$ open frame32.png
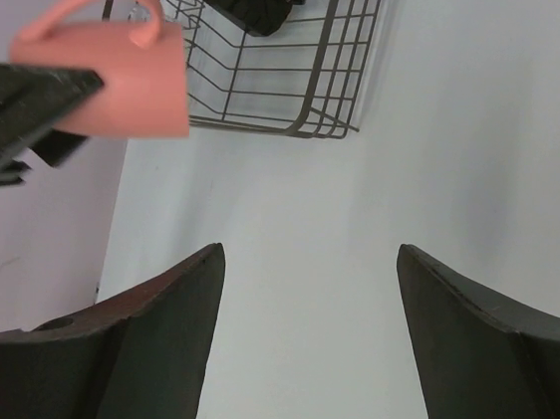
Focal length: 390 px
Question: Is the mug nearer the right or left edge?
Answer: Left

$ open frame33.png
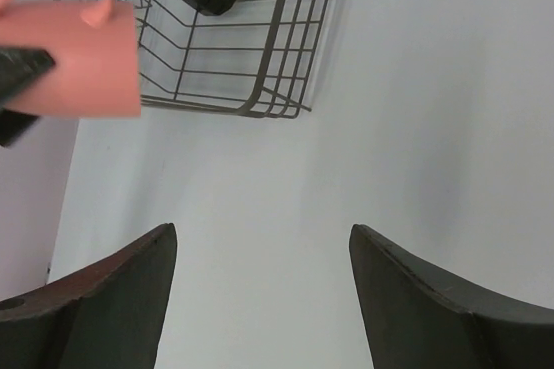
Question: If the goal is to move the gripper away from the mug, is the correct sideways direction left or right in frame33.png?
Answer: Right

